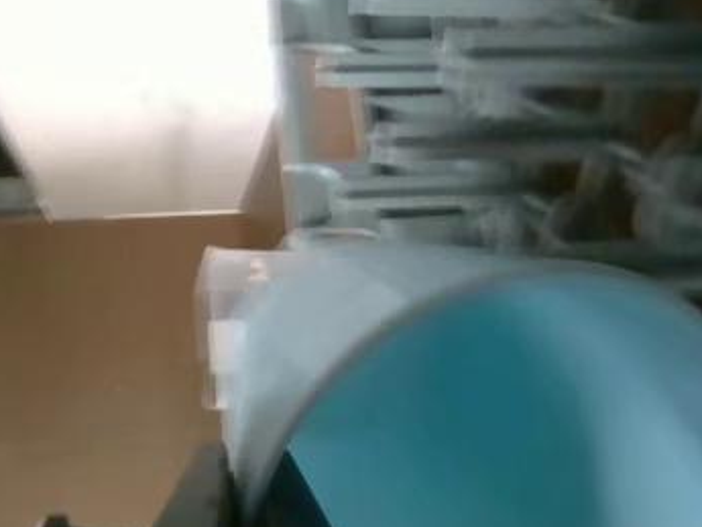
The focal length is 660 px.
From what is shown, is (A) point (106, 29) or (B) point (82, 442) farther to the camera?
(B) point (82, 442)

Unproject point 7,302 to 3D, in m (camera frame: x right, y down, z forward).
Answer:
(-0.638, 0.073, 1.145)

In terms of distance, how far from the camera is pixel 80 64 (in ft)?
2.21

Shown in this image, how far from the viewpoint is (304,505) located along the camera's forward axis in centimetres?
7.4

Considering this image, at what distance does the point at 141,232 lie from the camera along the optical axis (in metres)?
1.25

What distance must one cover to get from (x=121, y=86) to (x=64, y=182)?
1.175ft

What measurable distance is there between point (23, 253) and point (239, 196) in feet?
1.40

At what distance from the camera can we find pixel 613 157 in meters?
0.23

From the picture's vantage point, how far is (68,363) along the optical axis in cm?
115.9

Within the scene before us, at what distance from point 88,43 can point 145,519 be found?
848mm

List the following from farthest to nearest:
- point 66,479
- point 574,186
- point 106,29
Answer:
1. point 66,479
2. point 106,29
3. point 574,186

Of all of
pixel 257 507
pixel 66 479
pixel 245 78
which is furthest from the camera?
pixel 66 479

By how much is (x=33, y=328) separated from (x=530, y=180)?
110.0cm

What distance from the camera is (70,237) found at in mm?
1206

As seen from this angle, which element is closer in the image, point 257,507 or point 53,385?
point 257,507

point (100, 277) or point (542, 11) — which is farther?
point (100, 277)

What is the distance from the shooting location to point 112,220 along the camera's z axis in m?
1.24

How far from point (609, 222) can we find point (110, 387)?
3.598 ft

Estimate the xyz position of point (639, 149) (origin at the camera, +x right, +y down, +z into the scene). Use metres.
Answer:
(0.092, -0.037, 0.228)

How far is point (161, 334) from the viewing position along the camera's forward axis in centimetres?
122.1

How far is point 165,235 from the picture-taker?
1264 mm

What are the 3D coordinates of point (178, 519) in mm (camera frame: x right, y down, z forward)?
(-18, 27, 68)

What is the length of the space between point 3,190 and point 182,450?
60.0 centimetres
